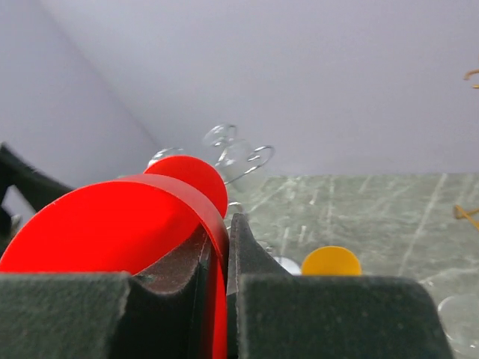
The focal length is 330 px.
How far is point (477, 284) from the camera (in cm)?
51.9
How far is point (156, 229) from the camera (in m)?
0.14
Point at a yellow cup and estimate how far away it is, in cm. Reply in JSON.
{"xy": [331, 261], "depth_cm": 50.9}
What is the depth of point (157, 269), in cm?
8.2
